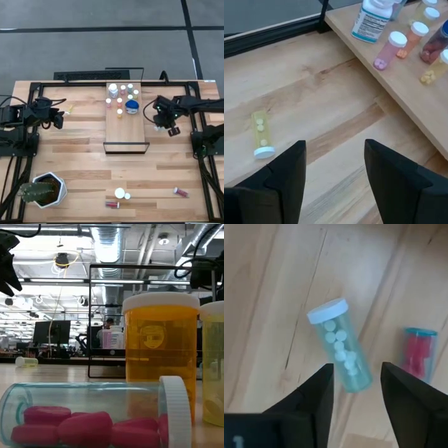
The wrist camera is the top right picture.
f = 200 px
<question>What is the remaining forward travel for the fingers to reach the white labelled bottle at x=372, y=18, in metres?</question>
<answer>0.261 metres</answer>
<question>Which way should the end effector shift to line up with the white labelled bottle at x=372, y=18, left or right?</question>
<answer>Right</answer>
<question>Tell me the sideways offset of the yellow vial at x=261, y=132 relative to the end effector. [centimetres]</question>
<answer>Left: 9.1 centimetres</answer>
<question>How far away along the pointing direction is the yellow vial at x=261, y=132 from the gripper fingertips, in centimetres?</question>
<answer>16.7 centimetres</answer>
